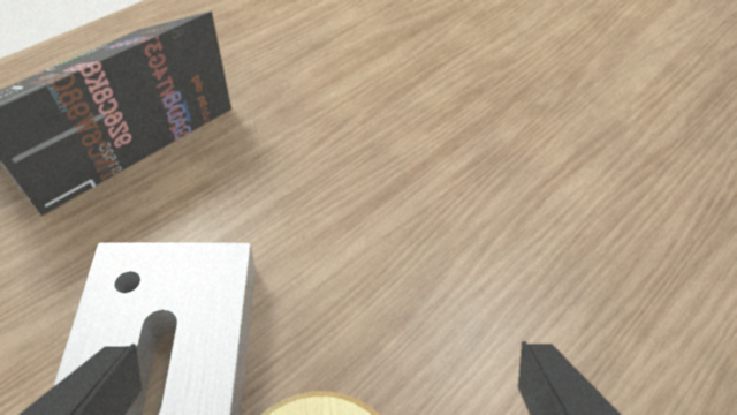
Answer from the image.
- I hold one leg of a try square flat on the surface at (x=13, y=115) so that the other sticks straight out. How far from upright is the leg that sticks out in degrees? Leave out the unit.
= 90
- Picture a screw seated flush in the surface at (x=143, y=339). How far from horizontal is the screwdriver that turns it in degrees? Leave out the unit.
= 2
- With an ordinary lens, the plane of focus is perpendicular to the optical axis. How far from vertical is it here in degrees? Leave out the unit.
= 53
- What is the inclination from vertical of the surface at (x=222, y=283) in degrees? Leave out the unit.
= 90
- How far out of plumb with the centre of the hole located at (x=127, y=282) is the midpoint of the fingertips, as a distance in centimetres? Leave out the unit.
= 15
